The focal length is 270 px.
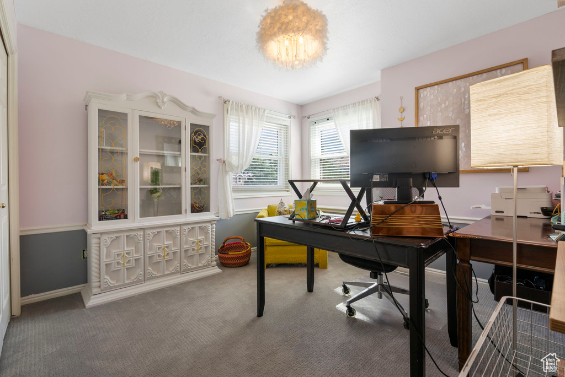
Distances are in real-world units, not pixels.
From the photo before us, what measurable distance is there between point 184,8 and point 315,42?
1.15 m

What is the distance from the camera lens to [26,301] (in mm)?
2400

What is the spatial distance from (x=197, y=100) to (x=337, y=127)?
6.82ft

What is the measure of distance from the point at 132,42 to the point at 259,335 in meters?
3.01

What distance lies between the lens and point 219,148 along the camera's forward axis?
12.2 ft

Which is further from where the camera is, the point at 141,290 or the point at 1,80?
the point at 141,290

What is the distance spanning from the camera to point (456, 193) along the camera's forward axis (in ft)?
9.51

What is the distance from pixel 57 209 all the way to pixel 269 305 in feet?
7.36

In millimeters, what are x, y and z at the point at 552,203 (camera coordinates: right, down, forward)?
(2119, 115, 2084)

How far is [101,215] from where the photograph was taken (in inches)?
100

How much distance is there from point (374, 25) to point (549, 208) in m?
2.07

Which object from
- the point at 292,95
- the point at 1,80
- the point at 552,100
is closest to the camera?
the point at 552,100

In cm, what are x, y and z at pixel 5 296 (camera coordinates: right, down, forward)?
(-200, 78, 191)

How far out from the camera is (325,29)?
201cm

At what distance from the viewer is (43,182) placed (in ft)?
8.20

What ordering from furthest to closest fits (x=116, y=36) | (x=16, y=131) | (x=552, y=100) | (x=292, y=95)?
1. (x=292, y=95)
2. (x=116, y=36)
3. (x=16, y=131)
4. (x=552, y=100)

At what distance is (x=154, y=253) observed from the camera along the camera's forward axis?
2.81 meters

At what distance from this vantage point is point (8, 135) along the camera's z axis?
2.08 m

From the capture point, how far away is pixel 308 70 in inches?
131

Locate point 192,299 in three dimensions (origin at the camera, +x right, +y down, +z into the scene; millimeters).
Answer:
(-844, 1046, 2494)

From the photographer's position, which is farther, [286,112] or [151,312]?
[286,112]

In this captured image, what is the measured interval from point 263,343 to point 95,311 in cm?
154

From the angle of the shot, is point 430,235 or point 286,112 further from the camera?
point 286,112
